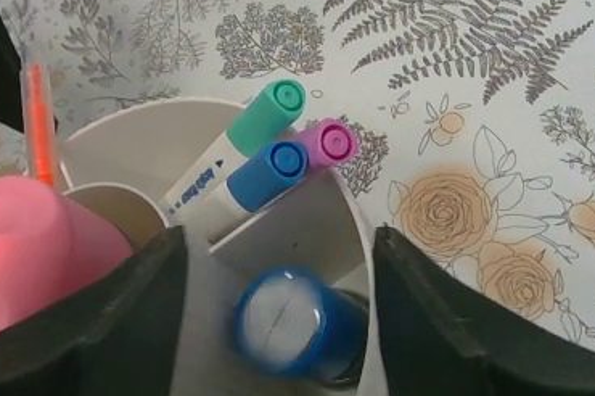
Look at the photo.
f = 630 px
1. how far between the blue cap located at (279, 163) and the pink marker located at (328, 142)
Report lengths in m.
0.014 meters
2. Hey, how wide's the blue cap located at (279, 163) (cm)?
1.1 centimeters
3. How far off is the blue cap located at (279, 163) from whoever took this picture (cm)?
15.8 centimeters
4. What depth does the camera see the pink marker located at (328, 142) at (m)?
0.156 meters
